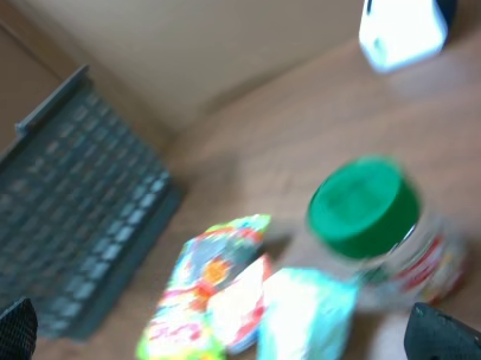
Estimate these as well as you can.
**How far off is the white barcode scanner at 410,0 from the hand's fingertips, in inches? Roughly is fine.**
18 in

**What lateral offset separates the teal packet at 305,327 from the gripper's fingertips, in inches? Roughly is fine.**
2 in right

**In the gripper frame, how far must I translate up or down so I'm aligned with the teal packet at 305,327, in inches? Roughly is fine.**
5 in down

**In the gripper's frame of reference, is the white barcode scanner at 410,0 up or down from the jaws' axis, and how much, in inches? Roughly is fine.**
3 in up

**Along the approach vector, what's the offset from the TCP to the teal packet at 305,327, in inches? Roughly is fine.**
5 in

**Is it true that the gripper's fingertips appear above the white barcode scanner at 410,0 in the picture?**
no

